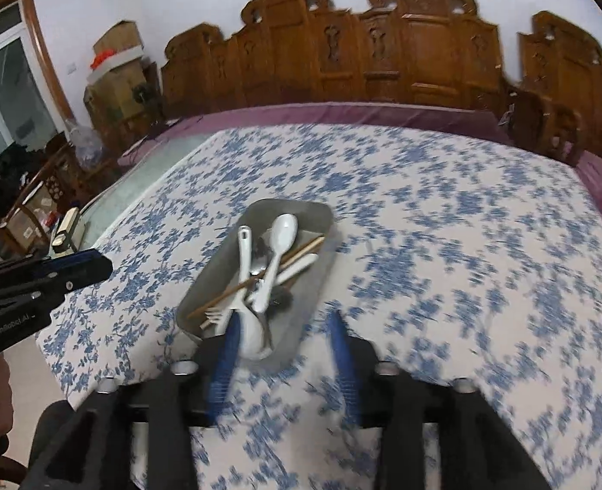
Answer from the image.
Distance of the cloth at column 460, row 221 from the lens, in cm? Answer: 34.2 centimetres
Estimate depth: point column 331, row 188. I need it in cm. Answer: 44.6 centimetres
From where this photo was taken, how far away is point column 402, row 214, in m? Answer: 0.372 metres
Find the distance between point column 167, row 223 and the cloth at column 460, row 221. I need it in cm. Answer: 51.3 centimetres
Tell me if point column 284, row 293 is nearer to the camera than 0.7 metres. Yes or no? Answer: yes
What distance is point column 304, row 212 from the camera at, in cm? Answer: 35.5 centimetres
